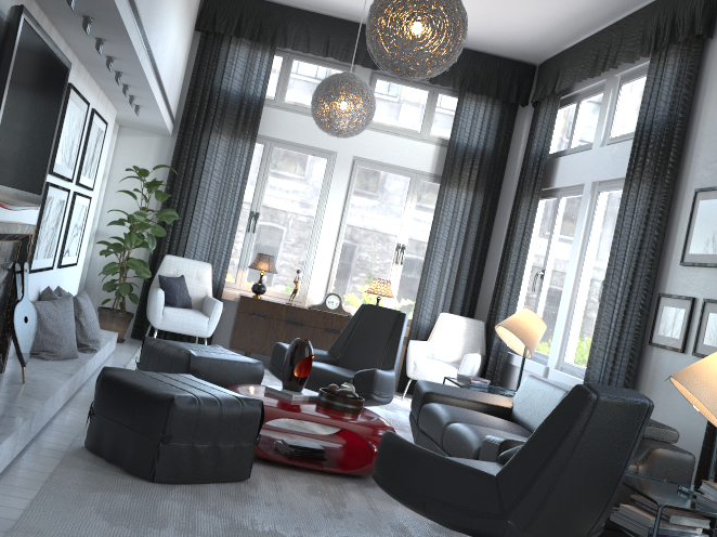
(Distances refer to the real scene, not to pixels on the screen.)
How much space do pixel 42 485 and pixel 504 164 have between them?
6397 mm

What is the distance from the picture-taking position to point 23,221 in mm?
4857

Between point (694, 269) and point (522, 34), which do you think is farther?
point (522, 34)

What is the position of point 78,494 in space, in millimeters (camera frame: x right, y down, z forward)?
(-1041, 839, 3549)

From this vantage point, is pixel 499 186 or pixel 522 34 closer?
pixel 522 34

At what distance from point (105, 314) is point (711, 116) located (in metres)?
5.00

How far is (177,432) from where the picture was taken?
3.95 m

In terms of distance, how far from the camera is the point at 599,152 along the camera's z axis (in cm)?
748

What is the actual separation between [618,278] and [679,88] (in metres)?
1.28

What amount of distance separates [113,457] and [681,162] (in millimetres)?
3960

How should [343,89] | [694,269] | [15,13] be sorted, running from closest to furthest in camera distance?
[15,13]
[694,269]
[343,89]

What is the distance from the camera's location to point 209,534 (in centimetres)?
344

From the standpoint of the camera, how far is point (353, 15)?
8707 mm

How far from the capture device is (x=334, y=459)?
5.18 meters

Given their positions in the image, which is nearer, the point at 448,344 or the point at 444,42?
the point at 444,42

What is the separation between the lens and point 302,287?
8.98 m

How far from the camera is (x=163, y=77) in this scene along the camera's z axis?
21.7 ft

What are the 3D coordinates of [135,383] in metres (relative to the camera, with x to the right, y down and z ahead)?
(-0.96, 0.50, 4.10)

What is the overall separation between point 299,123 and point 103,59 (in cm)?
381

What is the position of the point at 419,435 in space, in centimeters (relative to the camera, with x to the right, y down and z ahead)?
(37, 101, 585)

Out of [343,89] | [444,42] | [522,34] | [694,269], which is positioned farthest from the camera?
[522,34]

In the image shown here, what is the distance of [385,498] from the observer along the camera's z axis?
14.9 ft

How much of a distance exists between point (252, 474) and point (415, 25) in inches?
88.3
